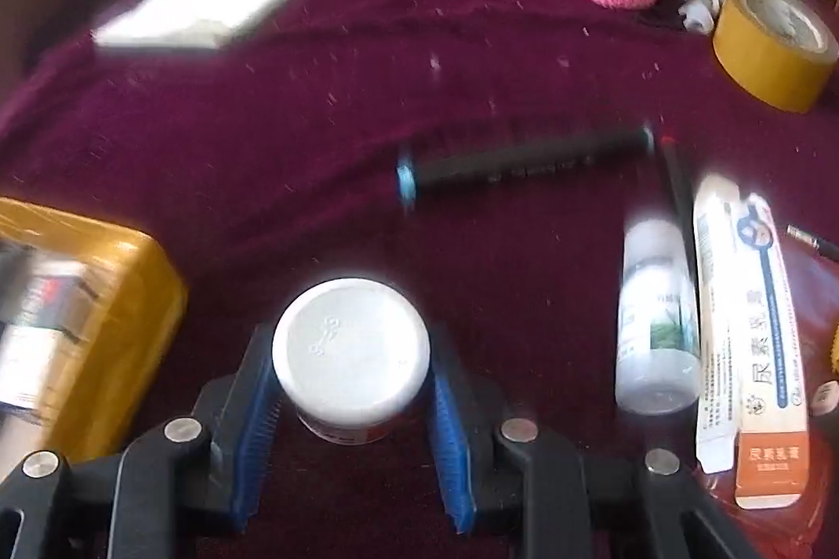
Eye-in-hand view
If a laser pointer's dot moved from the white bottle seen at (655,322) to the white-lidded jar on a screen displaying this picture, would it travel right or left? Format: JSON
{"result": "left"}

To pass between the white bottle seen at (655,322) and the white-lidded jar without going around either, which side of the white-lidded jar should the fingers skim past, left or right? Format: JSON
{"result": "right"}

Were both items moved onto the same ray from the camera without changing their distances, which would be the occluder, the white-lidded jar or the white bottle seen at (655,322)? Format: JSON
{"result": "the white-lidded jar"}

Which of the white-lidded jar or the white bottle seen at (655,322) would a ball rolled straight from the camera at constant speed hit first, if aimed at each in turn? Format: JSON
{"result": "the white-lidded jar"}

